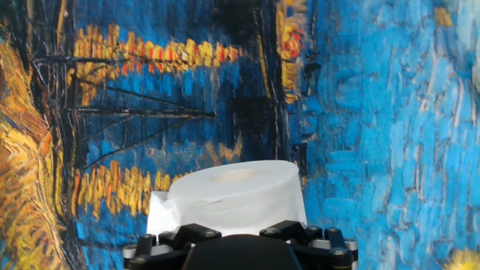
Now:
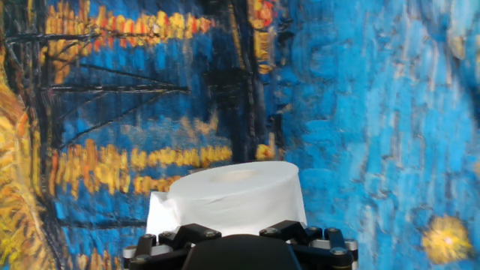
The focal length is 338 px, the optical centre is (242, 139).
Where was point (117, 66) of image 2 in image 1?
[144, 90]
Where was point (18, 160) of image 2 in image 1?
[40, 179]
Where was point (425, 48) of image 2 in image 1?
[451, 85]
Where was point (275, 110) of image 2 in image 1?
[300, 139]
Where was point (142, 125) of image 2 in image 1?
[167, 149]
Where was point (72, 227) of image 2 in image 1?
[92, 247]
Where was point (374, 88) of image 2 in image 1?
[399, 121]
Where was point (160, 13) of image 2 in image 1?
[189, 41]
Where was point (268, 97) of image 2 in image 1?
[293, 126]
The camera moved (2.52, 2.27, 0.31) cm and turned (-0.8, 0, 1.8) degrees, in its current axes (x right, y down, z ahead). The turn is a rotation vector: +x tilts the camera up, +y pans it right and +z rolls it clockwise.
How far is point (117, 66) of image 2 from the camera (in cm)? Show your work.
In image 1: (144, 90)
Lens distortion: small
Corrected for the turn = (144, 90) rotated by (0.8, 0, -1.8) degrees = (142, 88)
Parallax in x = 142 - 117 = 25 px
Pixels from centre = 142 - 242 = -100 px
Depth = (focal length · move right - pixels from centre · move ahead) / parallax = (338 · 2.52 - (-100) · 0.31) / 25 = (851.76 - (-31)) / 25 = 882.76 / 25 = 35.3 cm
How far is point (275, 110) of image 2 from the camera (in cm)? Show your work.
In image 1: (300, 139)
Lens distortion: small
Corrected for the turn = (300, 139) rotated by (0.8, 0, -1.8) degrees = (300, 132)
Parallax in x = 300 - 275 = 25 px
Pixels from centre = 300 - 242 = 58 px
Depth = (focal length · move right - pixels from centre · move ahead) / parallax = (338 · 2.52 - 58 · 0.31) / 25 = (851.76 - 17.98) / 25 = 833.78 / 25 = 33.4 cm
